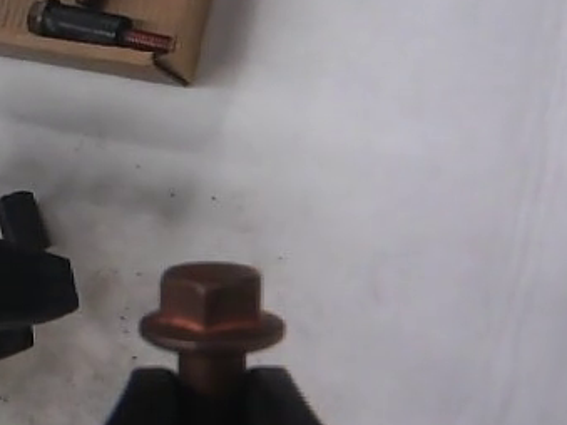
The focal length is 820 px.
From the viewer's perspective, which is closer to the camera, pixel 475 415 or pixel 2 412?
pixel 475 415

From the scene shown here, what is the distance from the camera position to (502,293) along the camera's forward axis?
31.1cm

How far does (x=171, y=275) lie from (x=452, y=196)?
0.226 meters

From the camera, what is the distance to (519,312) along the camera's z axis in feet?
1.014

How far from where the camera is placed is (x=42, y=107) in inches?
14.34

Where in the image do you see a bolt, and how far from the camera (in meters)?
(211, 310), 0.104 meters

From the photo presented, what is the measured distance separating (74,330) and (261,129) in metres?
0.117

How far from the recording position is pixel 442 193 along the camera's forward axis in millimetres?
321

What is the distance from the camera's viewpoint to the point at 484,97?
0.323 m

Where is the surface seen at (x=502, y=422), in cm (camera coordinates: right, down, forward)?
(7.8, 7.5, 30.5)

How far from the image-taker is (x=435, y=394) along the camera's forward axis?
1.020 ft

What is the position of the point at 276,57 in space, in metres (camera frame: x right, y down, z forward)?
(-0.003, -0.065, 0.344)

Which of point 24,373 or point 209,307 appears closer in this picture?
point 209,307

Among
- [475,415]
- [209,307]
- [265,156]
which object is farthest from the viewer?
[265,156]

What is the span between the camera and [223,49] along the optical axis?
0.349m

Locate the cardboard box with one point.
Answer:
[12, 30]

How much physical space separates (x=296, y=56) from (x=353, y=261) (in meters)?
0.089

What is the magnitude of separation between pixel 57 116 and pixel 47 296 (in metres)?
0.113

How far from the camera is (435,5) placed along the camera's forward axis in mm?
333
